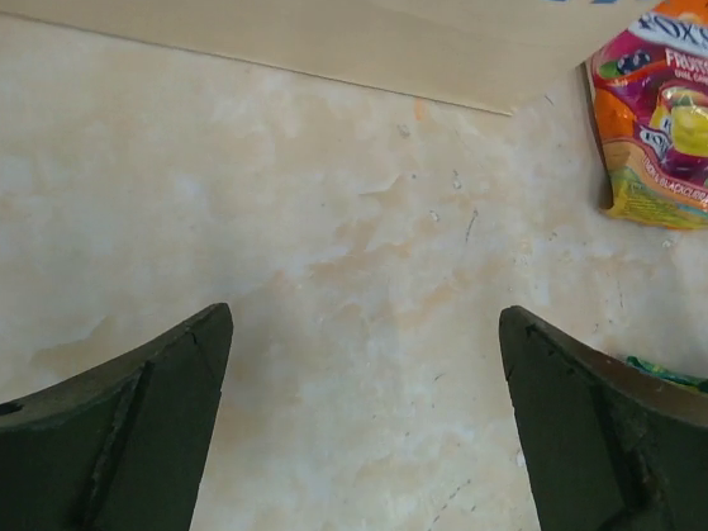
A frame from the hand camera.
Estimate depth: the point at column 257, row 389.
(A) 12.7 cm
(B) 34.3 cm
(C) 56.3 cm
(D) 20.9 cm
D
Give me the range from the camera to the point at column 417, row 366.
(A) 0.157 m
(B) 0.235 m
B
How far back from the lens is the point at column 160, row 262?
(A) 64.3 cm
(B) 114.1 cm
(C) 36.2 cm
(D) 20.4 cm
D
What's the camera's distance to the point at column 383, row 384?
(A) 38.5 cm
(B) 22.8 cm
B
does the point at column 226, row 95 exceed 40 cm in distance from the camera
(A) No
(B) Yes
A
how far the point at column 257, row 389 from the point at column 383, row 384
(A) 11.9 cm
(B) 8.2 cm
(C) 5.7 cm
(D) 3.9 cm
C
